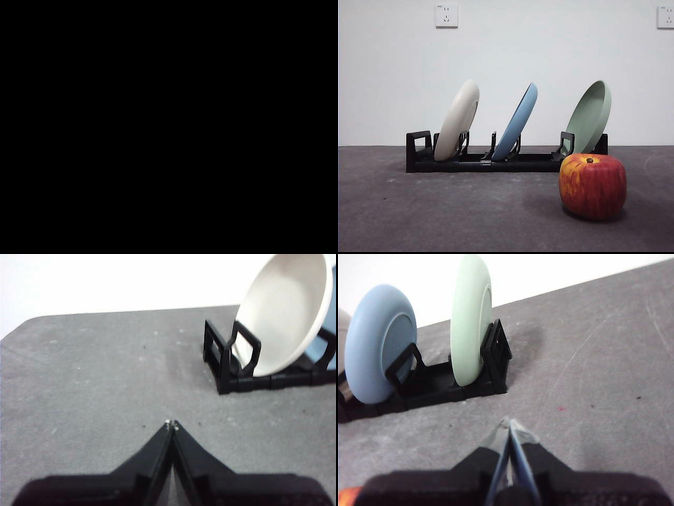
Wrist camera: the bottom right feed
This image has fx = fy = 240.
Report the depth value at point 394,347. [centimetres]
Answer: Roughly 38.9 centimetres from the viewpoint.
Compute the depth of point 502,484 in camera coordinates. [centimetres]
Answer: Close to 10.5 centimetres.
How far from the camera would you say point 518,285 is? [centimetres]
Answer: 72.6 centimetres from the camera.
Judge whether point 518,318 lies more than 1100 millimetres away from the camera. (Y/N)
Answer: N.
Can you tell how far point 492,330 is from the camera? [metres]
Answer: About 0.383 metres from the camera.
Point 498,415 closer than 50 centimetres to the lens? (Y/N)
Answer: Y.
